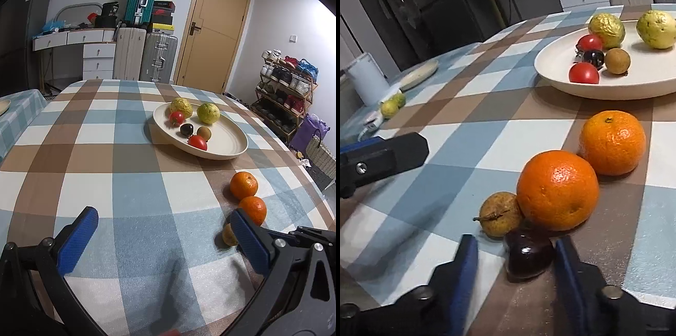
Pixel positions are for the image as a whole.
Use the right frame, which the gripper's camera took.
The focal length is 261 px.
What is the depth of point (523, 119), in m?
0.240
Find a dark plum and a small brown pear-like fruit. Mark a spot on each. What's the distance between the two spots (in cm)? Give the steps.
Dark plum: pixel (528, 254), depth ≈ 11.9 cm
Small brown pear-like fruit: pixel (500, 214), depth ≈ 14.0 cm
Offset across the image ≈ 2.1 cm
Depth offset = 14.0 - 11.9 = 2.1 cm
Distance = √(offset across the image² + depth offset²) = √(2.1² + 2.1²) = 3.0 cm
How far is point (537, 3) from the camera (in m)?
1.941
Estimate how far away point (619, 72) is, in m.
0.225
